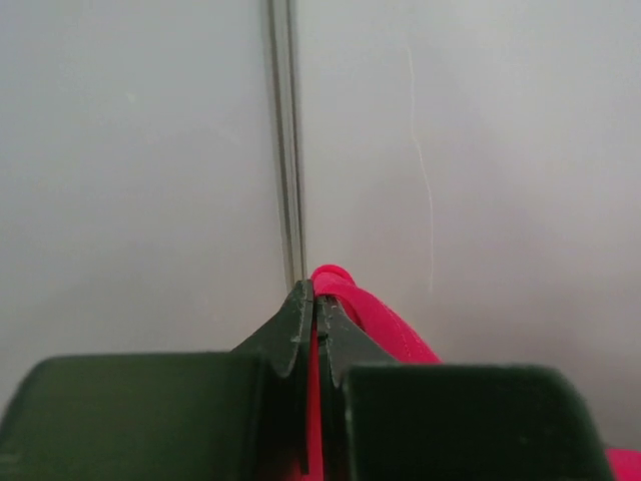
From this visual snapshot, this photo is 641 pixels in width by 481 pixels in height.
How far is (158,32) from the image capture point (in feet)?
1.066

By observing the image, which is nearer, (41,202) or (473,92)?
(41,202)

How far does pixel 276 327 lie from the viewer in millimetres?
99

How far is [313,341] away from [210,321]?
447 mm

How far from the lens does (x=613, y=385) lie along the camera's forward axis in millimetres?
570

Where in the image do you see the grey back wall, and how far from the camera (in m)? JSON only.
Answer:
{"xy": [481, 151], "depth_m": 0.454}

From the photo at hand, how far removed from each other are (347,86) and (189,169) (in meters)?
0.216

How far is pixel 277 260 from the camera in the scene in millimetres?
639

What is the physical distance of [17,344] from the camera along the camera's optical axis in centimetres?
28.6

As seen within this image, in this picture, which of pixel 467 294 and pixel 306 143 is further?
pixel 467 294

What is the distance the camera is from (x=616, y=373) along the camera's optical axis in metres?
0.556

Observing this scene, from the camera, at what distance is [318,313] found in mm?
111

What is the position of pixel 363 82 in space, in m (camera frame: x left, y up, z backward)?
(-0.049, 0.192, -0.463)

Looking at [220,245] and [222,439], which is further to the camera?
[220,245]

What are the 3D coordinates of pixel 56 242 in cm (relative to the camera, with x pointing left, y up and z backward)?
(20.2, 0.2, -29.4)

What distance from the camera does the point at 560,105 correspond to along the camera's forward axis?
392mm

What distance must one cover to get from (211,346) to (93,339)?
19.5 centimetres

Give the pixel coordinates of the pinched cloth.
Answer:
(365, 310)

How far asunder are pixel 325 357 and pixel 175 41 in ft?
1.165
